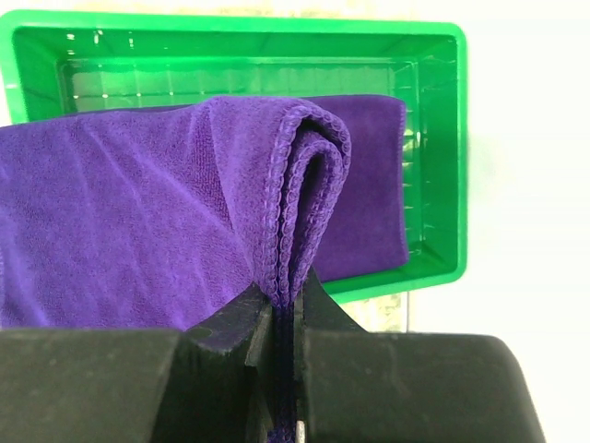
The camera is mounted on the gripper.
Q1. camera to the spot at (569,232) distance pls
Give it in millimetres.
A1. 266 millimetres

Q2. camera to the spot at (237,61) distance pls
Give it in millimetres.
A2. 334 millimetres

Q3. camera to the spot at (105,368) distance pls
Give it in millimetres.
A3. 32 millimetres

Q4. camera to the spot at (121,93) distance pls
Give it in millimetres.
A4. 313 millimetres

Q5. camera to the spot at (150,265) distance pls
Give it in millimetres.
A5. 214 millimetres

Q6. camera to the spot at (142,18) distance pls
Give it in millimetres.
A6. 255 millimetres

